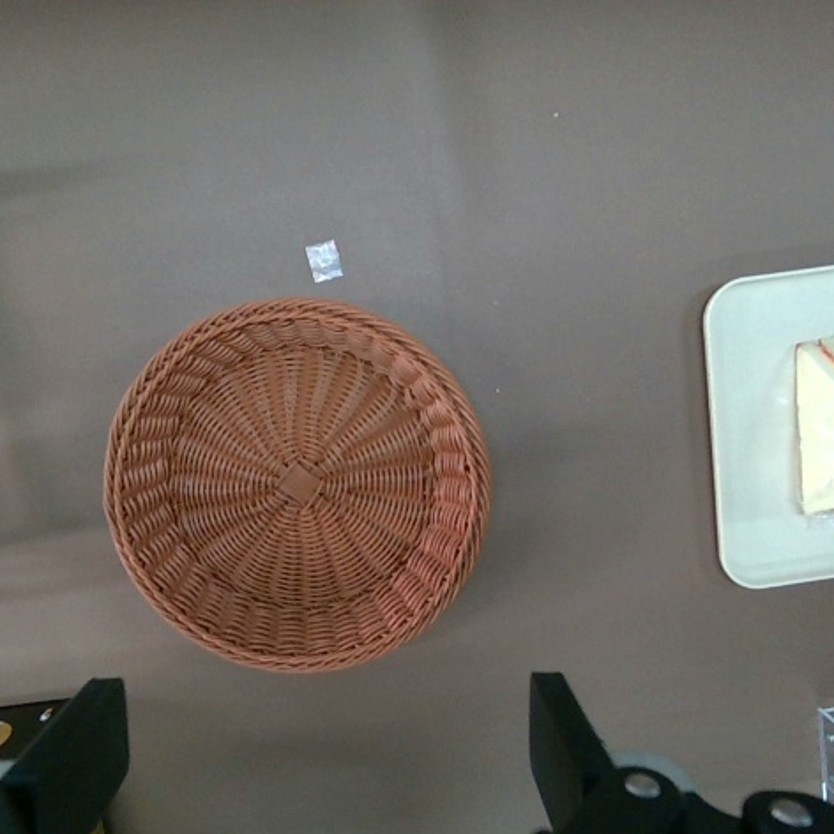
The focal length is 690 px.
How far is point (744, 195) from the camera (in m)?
0.551
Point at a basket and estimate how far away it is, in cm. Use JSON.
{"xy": [301, 472], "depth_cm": 56.7}
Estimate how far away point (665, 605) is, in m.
0.595
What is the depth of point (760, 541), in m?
0.585
